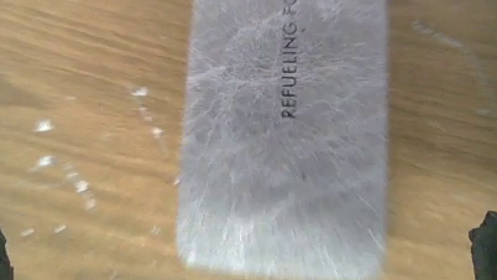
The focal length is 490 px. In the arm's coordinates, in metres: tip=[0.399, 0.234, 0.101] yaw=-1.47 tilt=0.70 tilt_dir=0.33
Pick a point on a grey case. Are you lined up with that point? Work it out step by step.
Grey case: pixel (282, 176)
Spot straight below the gripper: (276, 224)
Offset right in the image ~ 0.002 m
Offset up in the image ~ 0.015 m
Image right, in the arm's axes = (cos(yaw), sin(yaw)) = (cos(-1.47), sin(-1.47)) = (0.101, -0.995)
Image up, in the arm's axes = (-sin(yaw), cos(yaw)) = (0.995, 0.101)
Move = offset right * image right + offset up * image up = 0.002 * (0.101, -0.995) + 0.015 * (0.995, 0.101) = (0.015, 0.000) m
Goal = tip + move = (0.399, 0.234) + (0.015, 0.000) = (0.414, 0.234) m
Distance to move = sqrt(0.015**2 + 0.000**2) = 0.015 m
Lined up (within 0.02 m)? 0.015 < 0.02, so yes
